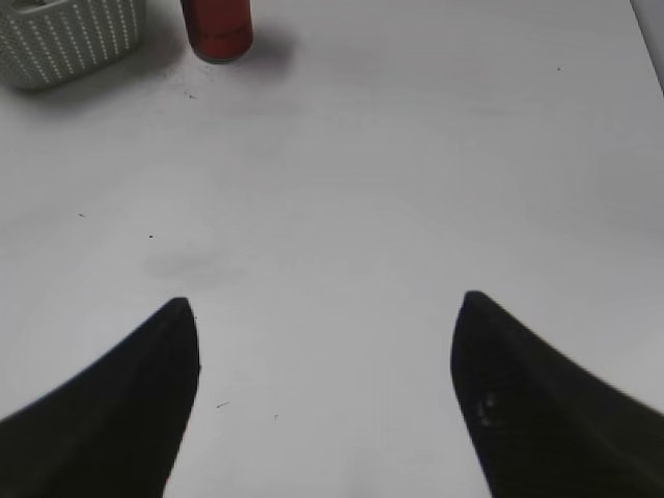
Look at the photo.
Find the basket and give the pixel.
(73,43)
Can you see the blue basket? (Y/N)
N
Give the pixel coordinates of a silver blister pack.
not in view
